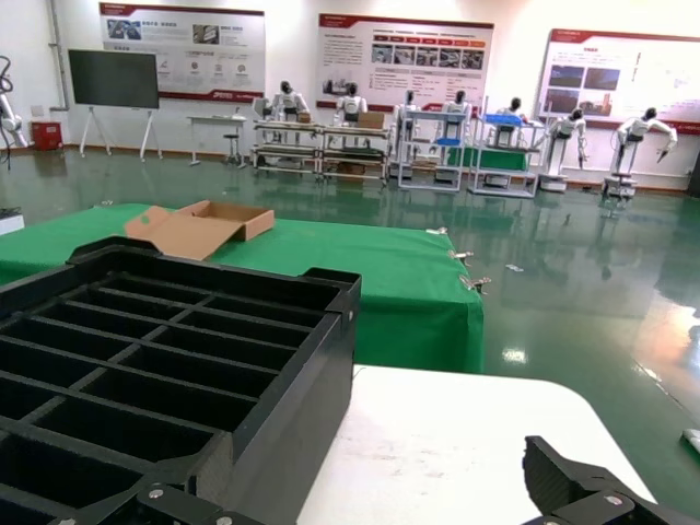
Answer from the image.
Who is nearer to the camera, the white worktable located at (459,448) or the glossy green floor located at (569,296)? the white worktable
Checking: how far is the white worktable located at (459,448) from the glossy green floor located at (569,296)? 251 cm
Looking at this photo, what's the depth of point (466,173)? 533 cm
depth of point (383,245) 127 cm
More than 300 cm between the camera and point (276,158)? yep
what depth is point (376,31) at 545 cm
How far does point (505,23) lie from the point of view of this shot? 520 cm
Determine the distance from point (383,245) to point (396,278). 29 cm
